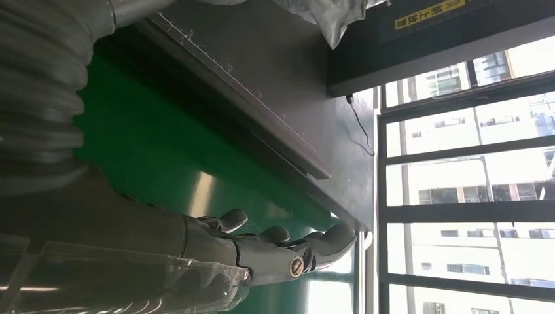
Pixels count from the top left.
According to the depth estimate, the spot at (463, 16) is 398 mm from the camera.
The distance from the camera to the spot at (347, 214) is 617 mm.
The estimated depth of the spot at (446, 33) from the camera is 404 mm.
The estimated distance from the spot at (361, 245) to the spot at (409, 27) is 567 mm.
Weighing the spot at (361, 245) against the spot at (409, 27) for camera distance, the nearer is the spot at (409, 27).
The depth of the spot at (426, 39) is 419 mm.
